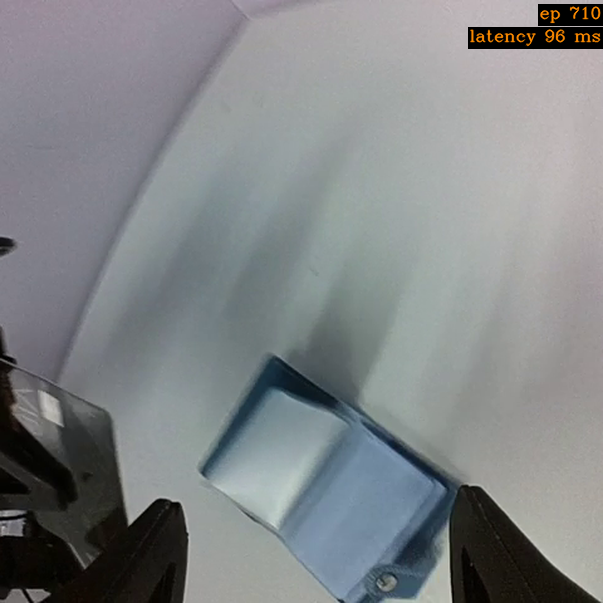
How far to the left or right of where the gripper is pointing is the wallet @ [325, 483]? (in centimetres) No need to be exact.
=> Right by 1 cm.
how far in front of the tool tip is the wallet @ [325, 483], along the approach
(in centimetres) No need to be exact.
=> 11 cm.
